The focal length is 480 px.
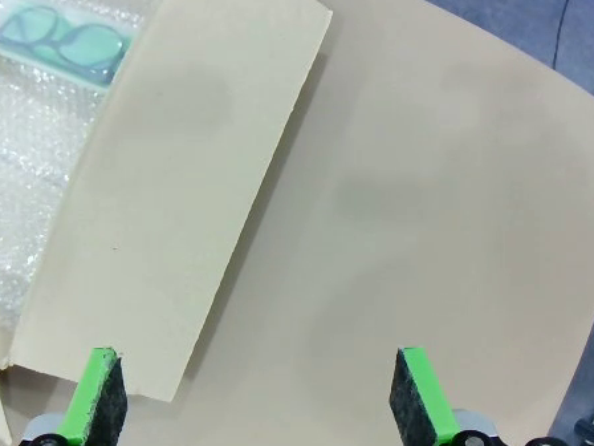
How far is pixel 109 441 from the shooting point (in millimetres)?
109

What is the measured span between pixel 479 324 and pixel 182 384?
262 millimetres

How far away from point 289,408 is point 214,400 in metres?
0.06

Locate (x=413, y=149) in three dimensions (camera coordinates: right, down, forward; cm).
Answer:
(10.0, -6.4, 40.1)

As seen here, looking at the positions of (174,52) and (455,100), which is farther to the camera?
(455,100)

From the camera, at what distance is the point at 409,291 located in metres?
0.39

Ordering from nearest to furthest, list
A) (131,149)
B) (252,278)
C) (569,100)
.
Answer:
(131,149) → (252,278) → (569,100)

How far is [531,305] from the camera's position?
400mm

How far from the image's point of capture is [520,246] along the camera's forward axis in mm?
403

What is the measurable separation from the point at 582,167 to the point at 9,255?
1.781ft

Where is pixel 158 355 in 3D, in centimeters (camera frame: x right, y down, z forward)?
(-10.2, 9.7, 33.5)

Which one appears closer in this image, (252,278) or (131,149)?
(131,149)

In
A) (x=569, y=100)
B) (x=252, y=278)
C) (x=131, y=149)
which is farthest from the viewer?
(x=569, y=100)

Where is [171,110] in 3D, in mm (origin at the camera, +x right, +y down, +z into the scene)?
(-85, -77, 314)

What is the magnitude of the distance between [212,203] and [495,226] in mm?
245

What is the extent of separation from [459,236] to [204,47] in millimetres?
259

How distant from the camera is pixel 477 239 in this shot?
40.0 cm

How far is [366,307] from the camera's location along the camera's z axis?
0.39 metres

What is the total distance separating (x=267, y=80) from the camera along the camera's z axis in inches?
13.68

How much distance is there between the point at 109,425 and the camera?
0.364 ft

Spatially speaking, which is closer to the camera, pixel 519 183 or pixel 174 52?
pixel 174 52

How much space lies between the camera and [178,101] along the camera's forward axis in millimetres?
316

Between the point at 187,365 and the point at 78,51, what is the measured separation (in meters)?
0.28
